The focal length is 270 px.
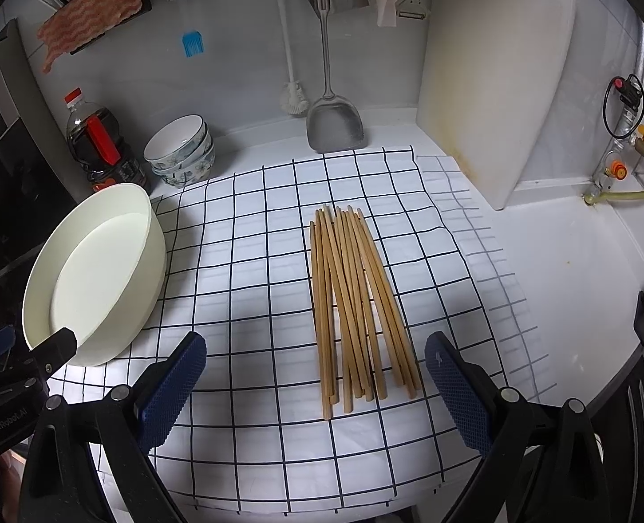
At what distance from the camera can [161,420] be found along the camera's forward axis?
66 millimetres

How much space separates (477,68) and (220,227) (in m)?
0.444

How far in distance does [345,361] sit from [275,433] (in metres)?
0.098

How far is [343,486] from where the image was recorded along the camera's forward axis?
180 millimetres

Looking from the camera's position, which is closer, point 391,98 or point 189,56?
point 189,56

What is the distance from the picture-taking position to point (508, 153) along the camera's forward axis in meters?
0.290

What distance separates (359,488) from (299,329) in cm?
17.3

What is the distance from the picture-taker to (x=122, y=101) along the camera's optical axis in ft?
1.079

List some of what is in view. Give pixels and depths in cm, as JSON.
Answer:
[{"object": "white checked cloth", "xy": [248, 274], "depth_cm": 31.9}, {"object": "white cutting board", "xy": [496, 88], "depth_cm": 25.6}]

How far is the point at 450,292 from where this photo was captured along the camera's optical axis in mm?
285

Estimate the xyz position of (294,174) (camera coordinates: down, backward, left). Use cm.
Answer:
(-13.0, -39.2, 4.1)

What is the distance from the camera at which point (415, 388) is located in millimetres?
231

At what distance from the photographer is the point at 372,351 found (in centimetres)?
25.7

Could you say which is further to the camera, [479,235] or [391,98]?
[391,98]

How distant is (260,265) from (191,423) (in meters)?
0.201

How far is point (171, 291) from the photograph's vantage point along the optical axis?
1.019ft

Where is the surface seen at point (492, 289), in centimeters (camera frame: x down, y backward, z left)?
(3.3, -28.2, -20.6)

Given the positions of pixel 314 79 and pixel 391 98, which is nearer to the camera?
pixel 314 79
